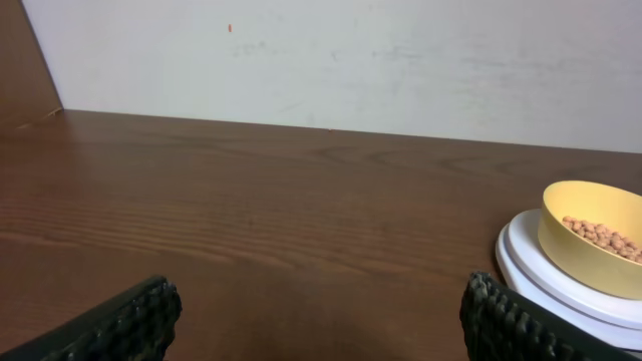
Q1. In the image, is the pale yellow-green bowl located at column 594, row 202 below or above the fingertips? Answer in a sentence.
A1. The pale yellow-green bowl located at column 594, row 202 appears above the fingertips in the image.

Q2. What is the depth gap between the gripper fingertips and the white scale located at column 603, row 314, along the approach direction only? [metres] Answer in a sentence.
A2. Depth-wise, along the approach, the white scale located at column 603, row 314 lies in front of the fingers by 0.114 metres.

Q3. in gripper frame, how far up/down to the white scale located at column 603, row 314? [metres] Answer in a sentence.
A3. The up/down offset of the white scale located at column 603, row 314 from the tool axis, in the end effector's frame, is 0.136 metres down.

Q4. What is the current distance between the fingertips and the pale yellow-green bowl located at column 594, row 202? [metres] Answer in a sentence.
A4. From the fingertips, the distance to the pale yellow-green bowl located at column 594, row 202 comes to 0.360 metres.

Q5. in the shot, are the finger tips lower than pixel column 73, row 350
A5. No.

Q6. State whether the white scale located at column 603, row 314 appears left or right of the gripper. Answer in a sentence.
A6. To bring the tool in line with the white scale located at column 603, row 314, nudge it right.

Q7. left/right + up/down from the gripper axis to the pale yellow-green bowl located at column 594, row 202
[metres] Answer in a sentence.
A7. In the gripper frame, pointing the fingers straight at the pale yellow-green bowl located at column 594, row 202 calls for a shift of 0.274 metres right and 0.090 metres down.

